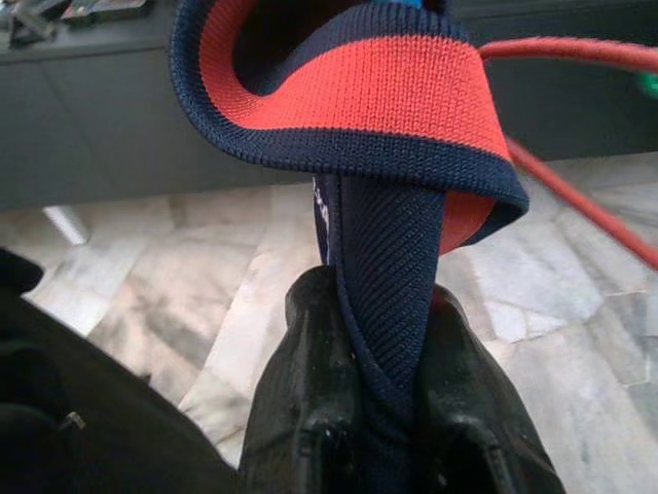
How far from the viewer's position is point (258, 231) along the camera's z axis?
3.849 ft

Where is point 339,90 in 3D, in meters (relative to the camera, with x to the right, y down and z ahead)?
(0.001, -0.023, 0.061)

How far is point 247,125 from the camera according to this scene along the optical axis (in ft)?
0.228

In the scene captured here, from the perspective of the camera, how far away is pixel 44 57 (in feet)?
2.510

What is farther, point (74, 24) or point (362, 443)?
point (74, 24)

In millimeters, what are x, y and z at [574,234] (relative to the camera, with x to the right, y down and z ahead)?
(627, -30, 1092)

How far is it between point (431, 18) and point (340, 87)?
1.7 centimetres

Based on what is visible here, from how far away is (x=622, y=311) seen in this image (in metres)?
0.937

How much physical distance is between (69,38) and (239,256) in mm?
588

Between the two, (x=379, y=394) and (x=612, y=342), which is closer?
(x=379, y=394)

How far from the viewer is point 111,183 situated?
0.940m

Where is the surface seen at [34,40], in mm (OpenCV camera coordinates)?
(-547, -373, 755)

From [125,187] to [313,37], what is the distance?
1.009 meters

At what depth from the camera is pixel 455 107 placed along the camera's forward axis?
60mm

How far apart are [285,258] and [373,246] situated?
104.6 cm

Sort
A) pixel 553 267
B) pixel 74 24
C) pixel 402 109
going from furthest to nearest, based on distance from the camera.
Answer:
1. pixel 553 267
2. pixel 74 24
3. pixel 402 109

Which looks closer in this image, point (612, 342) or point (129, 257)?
point (612, 342)

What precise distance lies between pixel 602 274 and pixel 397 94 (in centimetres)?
114.3

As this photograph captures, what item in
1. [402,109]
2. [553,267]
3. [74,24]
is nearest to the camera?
[402,109]

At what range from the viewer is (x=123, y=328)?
38.37 inches

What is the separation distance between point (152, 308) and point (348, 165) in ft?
3.504

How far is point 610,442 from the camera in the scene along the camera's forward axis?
765 millimetres

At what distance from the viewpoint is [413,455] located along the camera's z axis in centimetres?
6.2
